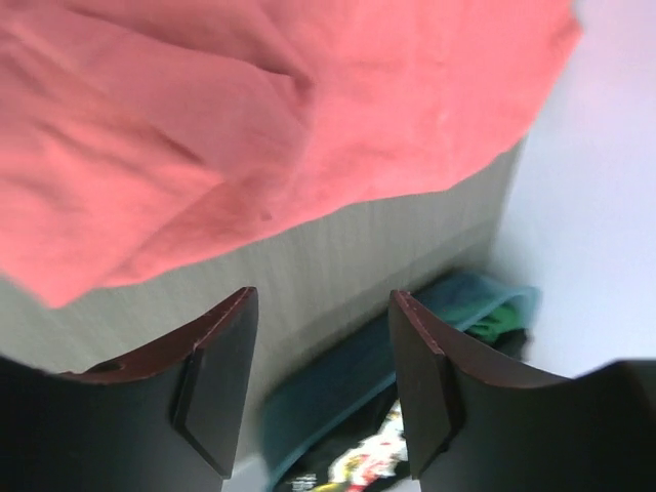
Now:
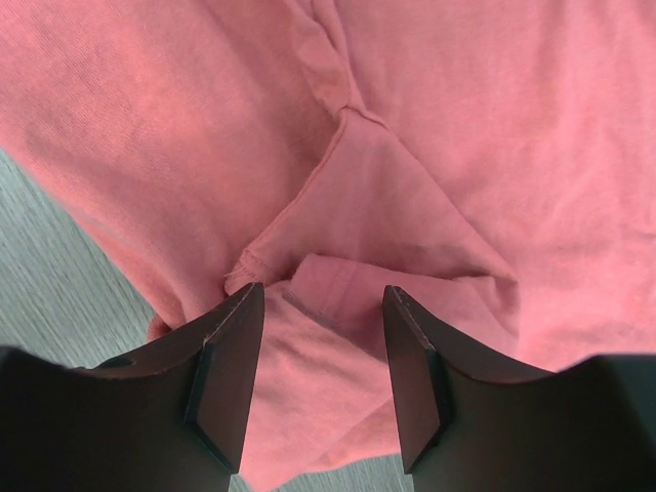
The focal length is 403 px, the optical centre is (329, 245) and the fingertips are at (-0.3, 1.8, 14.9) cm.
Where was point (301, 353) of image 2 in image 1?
[74, 139]
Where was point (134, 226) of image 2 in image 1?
out of view
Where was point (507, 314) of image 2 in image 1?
[302, 108]
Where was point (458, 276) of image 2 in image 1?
[250, 63]
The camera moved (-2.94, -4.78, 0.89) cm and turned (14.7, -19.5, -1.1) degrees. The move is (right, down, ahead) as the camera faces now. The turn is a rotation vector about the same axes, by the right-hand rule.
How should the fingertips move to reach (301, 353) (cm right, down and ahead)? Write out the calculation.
Same point in image 1: (74, 139)
Lens distortion: small
Without the rotation = (74, 139) rotated by (-14.7, 19.5, 1.1) degrees = (243, 249)
Shift in y = 249 - 353 = -104 px
Pixels from centre = 249 - 245 = 4 px
Depth = (focal length · move down - pixels from centre · move ahead) / shift = (403 · (-4.78) - 4 · 0.89) / (-104) = (-1926.34 - 3.56) / (-104) = -1929.9 / (-104) = 18.6 cm
Right of the camera = (x - centre x) · depth / focal length = (301 - 329) · 18.6 / 403 = -1.3 cm
Down from the camera = (y - centre y) · depth / focal length = (353 - 245) · 18.6 / 403 = 5.0 cm
From the fingertips = (right, down, depth) - fingertips = (-1.3, 5.0, 18.6) - (-0.3, 1.8, 14.9) = (-1.0, 3.2, 3.7) cm
Between the fingers? no
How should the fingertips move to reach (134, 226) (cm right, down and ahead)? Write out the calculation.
Same point in image 1: out of view, so can't triangulate
Estimated depth ≈ 14.7 cm
Right of the camera = (x - centre x) · depth / focal length = (134 - 329) · 14.7 / 403 = -7.1 cm
Down from the camera = (y - centre y) · depth / focal length = (226 - 245) · 14.7 / 403 = -0.7 cm
From the fingertips = (right, down, depth) - fingertips = (-7.1, -0.7, 14.7) - (-0.3, 1.8, 14.9) = (-6.8, -2.5, -0.2) cm
Between the fingers? no
